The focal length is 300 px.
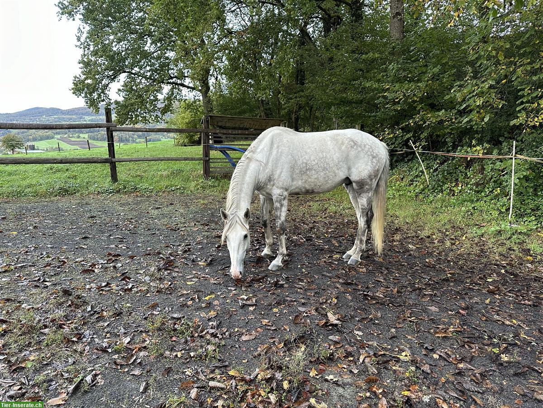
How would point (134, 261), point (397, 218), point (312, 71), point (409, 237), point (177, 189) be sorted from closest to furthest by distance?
point (134, 261) → point (409, 237) → point (397, 218) → point (177, 189) → point (312, 71)

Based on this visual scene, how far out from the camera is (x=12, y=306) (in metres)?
2.93

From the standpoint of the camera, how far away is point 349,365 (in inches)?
90.0

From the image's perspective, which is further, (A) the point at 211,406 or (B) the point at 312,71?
(B) the point at 312,71

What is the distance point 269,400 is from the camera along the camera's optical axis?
6.49ft

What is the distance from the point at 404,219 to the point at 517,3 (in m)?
3.82

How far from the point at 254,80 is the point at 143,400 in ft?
39.6

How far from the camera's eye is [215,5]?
10219 millimetres

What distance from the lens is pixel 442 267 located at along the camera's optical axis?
4.08 metres

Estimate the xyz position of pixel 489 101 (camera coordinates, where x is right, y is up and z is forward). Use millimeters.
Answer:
(4091, 1912, 5559)

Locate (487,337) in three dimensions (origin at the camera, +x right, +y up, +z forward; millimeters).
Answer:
(1911, -1181, 2629)

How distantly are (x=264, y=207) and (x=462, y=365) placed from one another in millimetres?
2813

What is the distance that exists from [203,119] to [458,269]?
318 inches

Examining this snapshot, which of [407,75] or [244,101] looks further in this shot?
[244,101]

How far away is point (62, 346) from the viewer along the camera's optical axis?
7.99ft

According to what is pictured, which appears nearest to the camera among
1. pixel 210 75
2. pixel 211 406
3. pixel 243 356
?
pixel 211 406

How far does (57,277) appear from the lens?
3.55m

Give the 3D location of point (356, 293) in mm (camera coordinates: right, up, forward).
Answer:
(963, -1019, 3367)

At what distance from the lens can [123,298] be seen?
3.19 metres

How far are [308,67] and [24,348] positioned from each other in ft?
34.0

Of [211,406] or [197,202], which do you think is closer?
[211,406]

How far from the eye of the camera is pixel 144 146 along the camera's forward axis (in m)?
23.9

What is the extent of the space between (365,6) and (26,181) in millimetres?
12554
